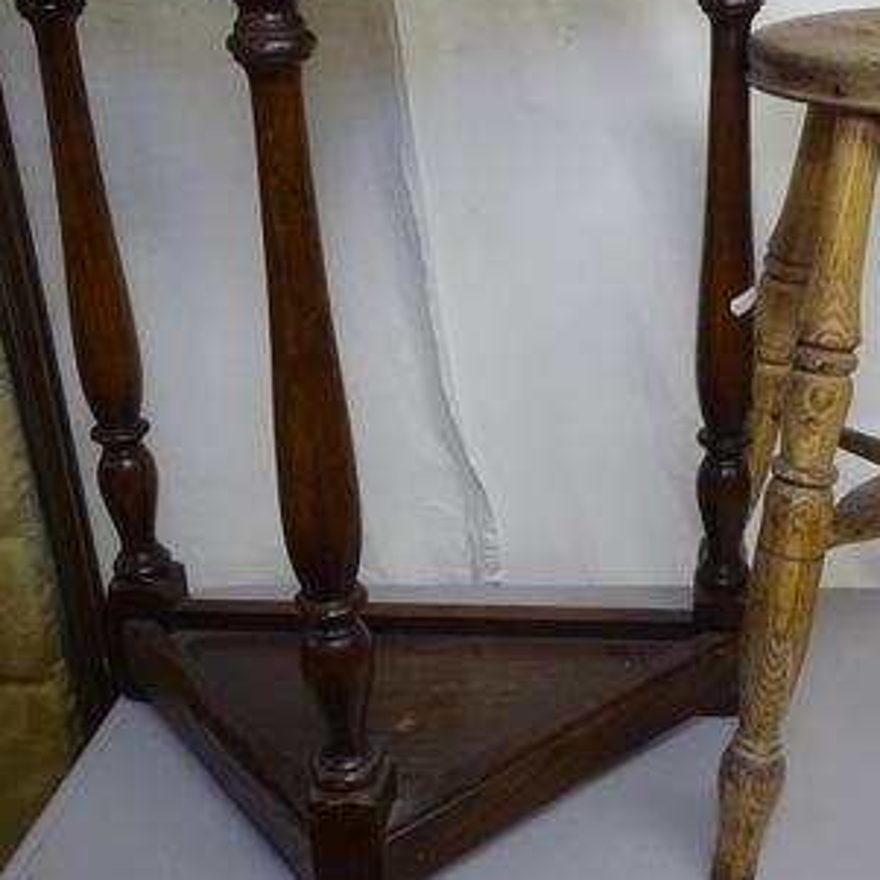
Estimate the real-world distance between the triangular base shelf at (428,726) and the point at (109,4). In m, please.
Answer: 0.60
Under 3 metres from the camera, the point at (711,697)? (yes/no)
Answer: Yes
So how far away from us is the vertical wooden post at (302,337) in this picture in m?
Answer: 1.10
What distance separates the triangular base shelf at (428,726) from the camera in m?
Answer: 1.33
